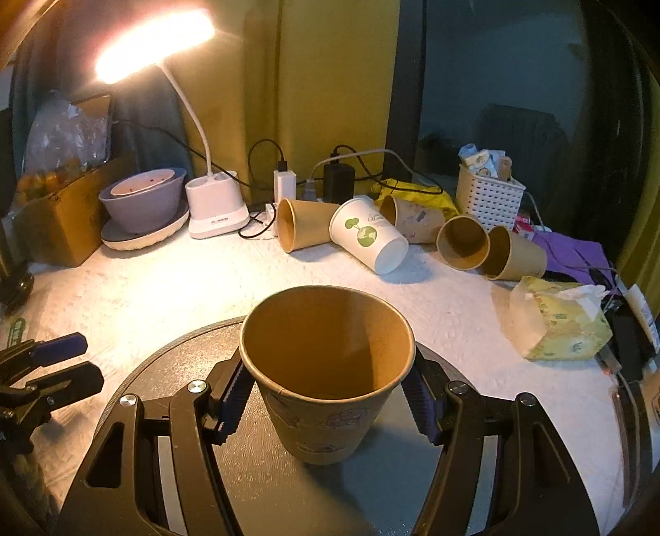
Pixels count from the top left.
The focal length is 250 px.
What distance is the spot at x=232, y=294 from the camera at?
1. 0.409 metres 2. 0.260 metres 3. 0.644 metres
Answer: 2
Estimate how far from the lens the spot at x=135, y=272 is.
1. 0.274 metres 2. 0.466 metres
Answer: 1
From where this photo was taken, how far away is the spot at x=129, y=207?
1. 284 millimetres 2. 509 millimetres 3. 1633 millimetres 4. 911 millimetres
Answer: 1
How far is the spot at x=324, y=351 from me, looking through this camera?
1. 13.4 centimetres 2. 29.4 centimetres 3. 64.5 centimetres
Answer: 1
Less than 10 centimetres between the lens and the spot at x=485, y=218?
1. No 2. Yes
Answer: 1
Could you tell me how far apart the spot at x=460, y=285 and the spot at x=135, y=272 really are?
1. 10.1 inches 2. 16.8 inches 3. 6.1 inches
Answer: 2
